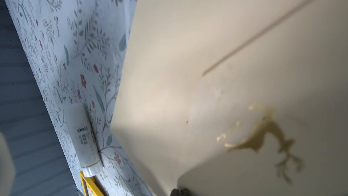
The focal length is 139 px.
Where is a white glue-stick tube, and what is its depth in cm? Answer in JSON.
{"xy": [86, 142], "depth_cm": 18.8}
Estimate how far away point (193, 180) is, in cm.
8.6
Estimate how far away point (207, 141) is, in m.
0.070
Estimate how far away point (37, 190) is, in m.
0.509
